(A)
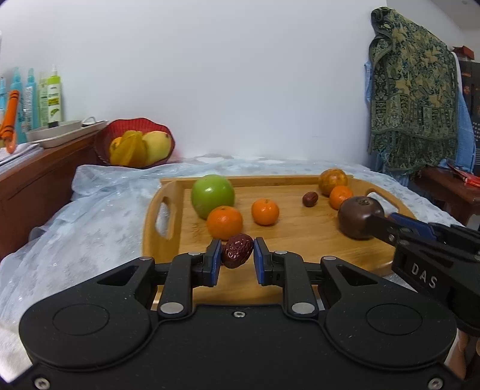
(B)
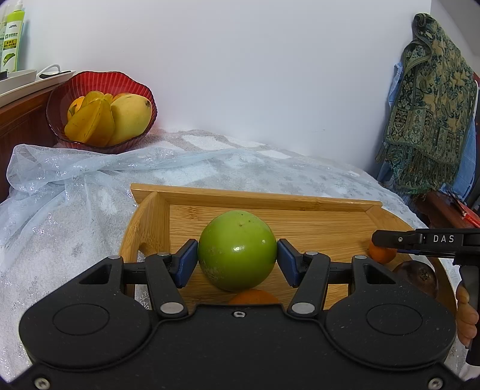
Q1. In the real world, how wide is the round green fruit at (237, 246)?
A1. 0.051m

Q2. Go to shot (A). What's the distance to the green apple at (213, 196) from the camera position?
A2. 0.269m

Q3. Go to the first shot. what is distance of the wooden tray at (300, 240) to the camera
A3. 0.256m

